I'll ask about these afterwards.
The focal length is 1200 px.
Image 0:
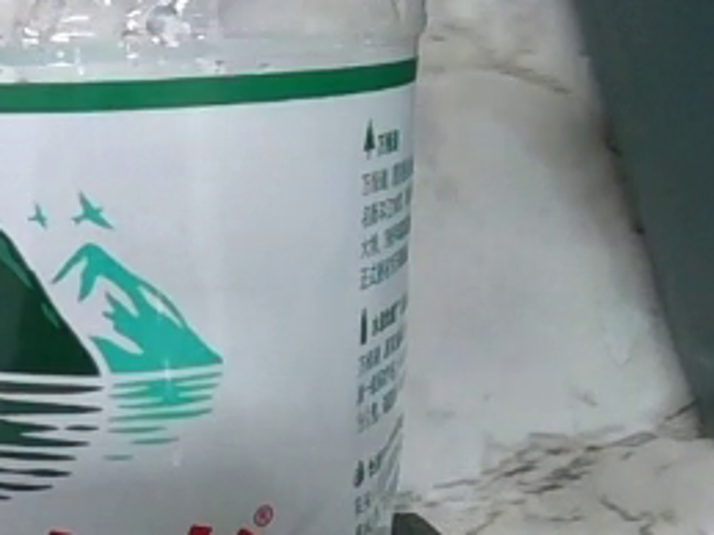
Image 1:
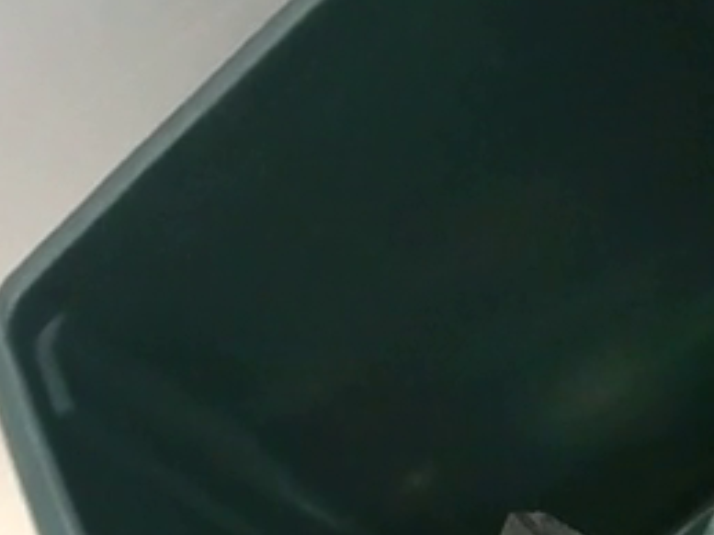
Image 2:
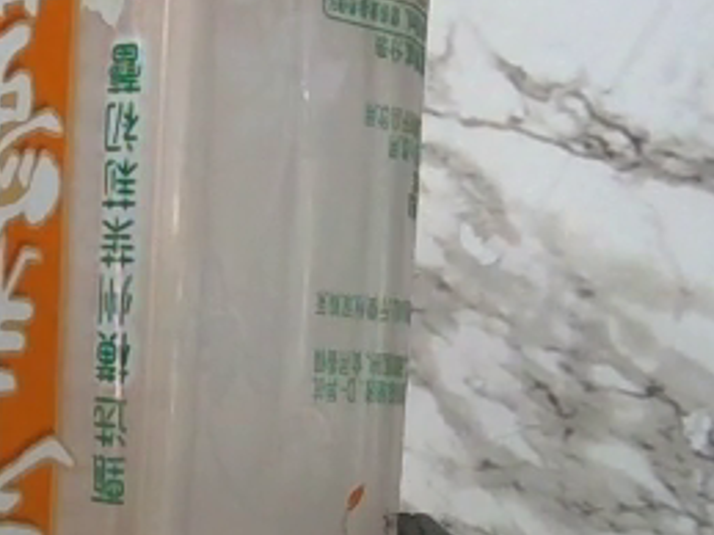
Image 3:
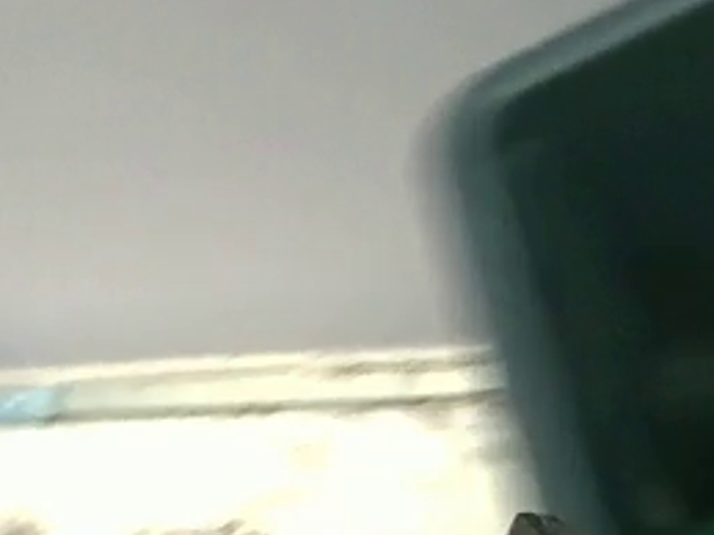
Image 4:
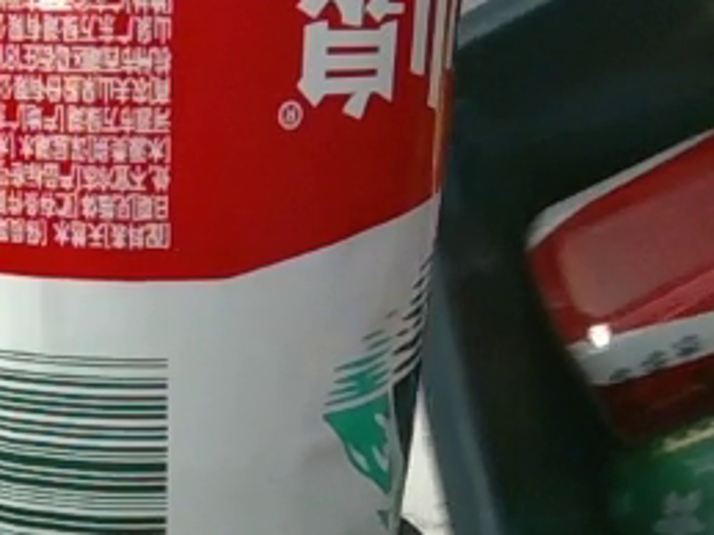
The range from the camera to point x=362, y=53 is 9.7 centimeters.
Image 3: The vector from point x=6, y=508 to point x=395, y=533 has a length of 25.8 centimeters.
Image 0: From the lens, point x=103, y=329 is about 9.1 centimeters away.
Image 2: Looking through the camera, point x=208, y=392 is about 11.2 centimeters away.
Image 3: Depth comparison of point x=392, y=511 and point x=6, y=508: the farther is point x=6, y=508.
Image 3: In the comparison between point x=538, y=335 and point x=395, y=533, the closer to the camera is point x=538, y=335.
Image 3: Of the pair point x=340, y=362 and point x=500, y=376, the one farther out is point x=340, y=362.
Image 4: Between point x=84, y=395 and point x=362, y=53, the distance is 3.5 centimeters.
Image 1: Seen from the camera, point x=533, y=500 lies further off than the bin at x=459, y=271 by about 8.8 centimeters.
